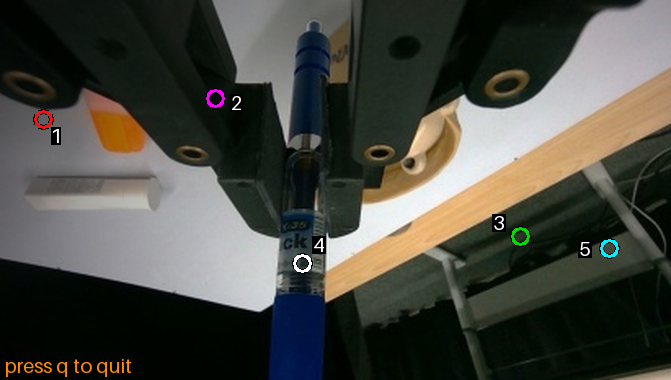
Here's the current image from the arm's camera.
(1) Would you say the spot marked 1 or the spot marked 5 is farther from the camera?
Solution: Of the two, the spot marked 1 and the spot marked 5, the farther is the spot marked 5.
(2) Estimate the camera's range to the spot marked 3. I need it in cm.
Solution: The spot marked 3 appears at a camera distance of 176 cm.
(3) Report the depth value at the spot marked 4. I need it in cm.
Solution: From where the picture was taken, the spot marked 4 is about 8 cm away.
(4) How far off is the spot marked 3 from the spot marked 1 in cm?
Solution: Measured point to point, the spot marked 1 and the spot marked 3 are 191 cm apart.
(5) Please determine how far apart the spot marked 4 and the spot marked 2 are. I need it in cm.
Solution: The actual distance between the spot marked 4 and the spot marked 2 is close to 4 cm.
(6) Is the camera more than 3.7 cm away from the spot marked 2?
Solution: Yes
